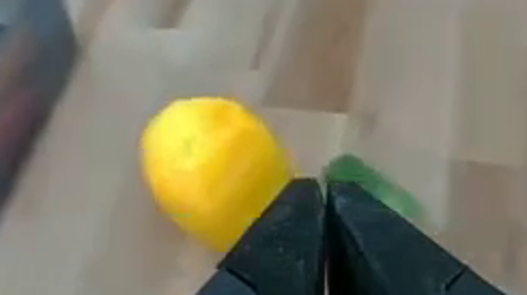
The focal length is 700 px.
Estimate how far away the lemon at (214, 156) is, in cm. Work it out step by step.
True size ~ 4.6 cm
Edge pixels: (165, 212), (253, 114)
Apparent size = sqrt((253 - 165)**2 + (212 - 114)**2) = 132 px
Depth = focal length * true size / apparent size = 700 * 4.6 / 132 = 24.4 cm
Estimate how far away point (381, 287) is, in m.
0.071
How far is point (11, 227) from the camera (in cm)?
28.4
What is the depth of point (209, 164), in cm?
23.6
